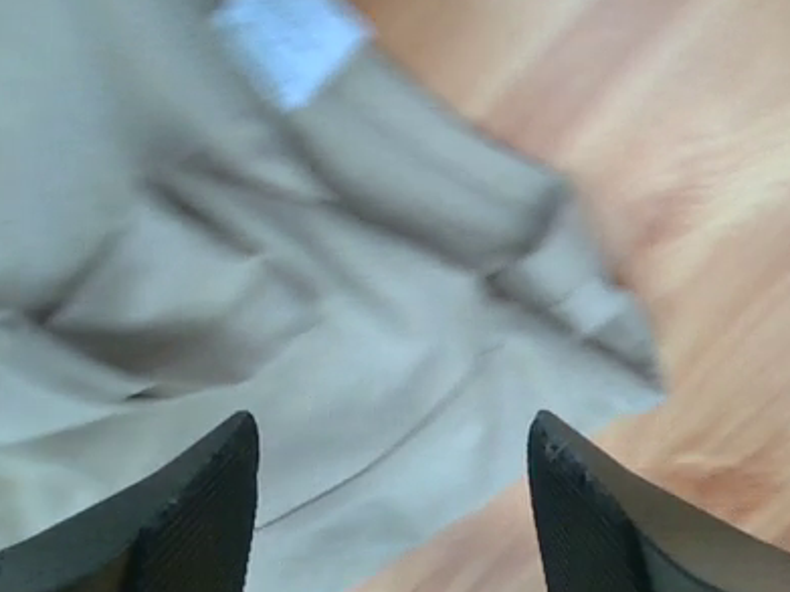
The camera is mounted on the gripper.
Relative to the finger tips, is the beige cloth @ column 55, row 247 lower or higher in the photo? Higher.
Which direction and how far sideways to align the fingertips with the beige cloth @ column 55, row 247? 106 millimeters left.
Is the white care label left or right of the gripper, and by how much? 28 millimeters left.
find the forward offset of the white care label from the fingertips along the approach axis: 114 millimeters.
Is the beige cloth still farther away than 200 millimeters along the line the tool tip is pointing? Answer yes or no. No.
